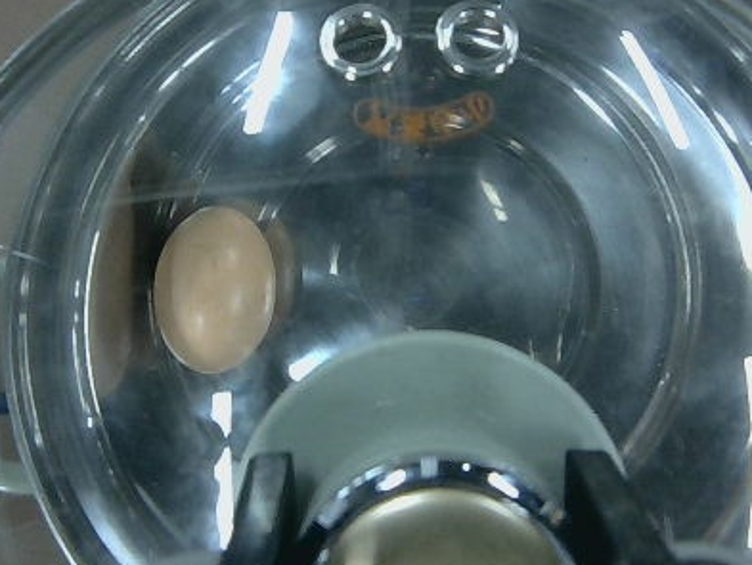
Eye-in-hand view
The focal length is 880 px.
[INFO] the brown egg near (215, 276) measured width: 38 millimetres
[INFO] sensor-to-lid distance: 273 millimetres
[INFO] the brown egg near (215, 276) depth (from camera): 278 millimetres
